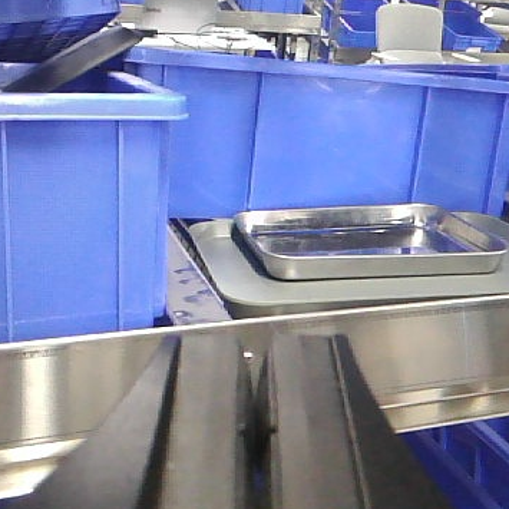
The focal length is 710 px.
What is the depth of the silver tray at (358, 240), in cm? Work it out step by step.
Actual size: about 24.1 cm
Endpoints: (248, 245), (497, 236)
Apparent size = sqrt((497 - 248)^2 + (245 - 236)^2) = 249 px
Depth = focal length * actual size / apparent size = 710 * 24.1 / 249 = 68.7 cm
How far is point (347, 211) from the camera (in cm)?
78.3
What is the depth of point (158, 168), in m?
0.459
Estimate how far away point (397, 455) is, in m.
0.085
